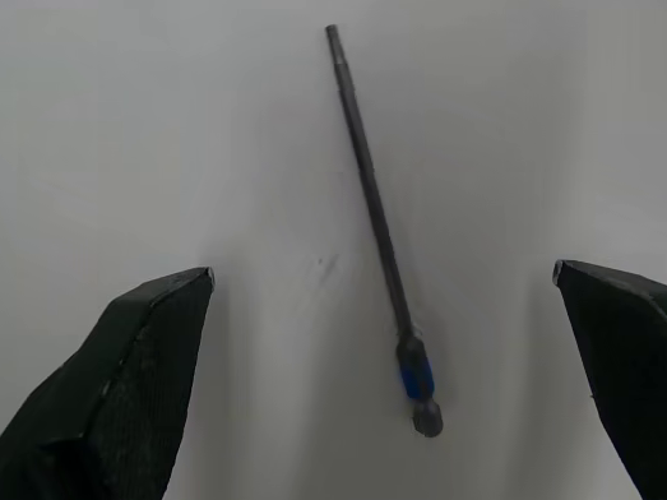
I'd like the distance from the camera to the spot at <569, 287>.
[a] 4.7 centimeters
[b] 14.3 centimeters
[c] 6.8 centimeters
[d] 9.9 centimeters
d
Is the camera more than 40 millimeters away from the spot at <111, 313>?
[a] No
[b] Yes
b
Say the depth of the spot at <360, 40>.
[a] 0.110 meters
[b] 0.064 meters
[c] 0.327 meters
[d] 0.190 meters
a
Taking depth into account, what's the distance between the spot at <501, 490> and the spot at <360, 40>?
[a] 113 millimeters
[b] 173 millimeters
a
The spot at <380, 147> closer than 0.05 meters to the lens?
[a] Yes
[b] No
b
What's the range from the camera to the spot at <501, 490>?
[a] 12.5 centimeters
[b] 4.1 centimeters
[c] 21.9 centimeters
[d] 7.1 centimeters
a
